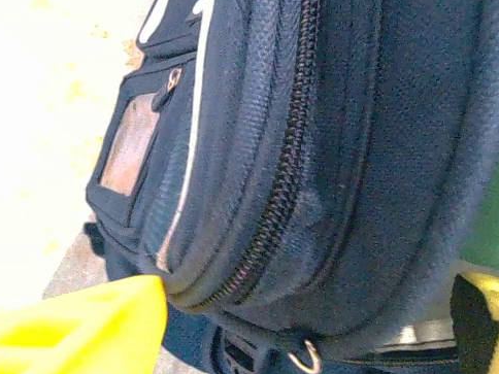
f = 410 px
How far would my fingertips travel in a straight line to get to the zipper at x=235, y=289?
1.6 centimetres.

